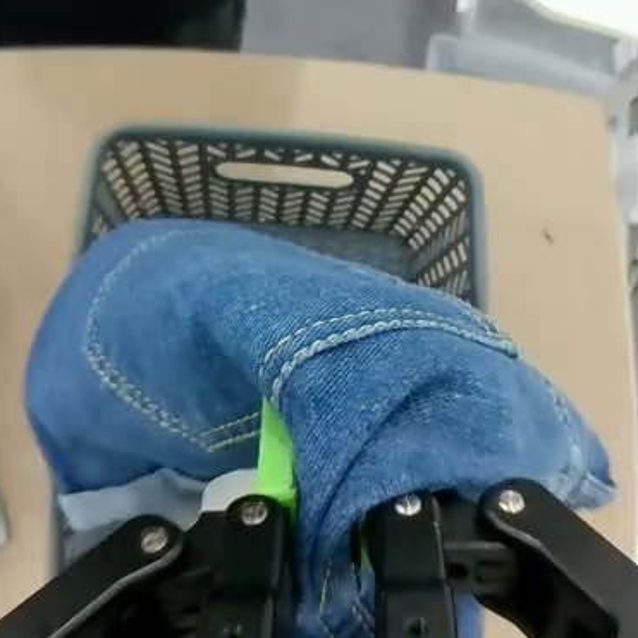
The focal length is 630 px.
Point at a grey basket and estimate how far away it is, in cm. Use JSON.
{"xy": [387, 207], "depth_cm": 41.7}
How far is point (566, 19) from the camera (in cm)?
58.4
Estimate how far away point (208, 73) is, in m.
0.48
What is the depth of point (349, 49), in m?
1.56
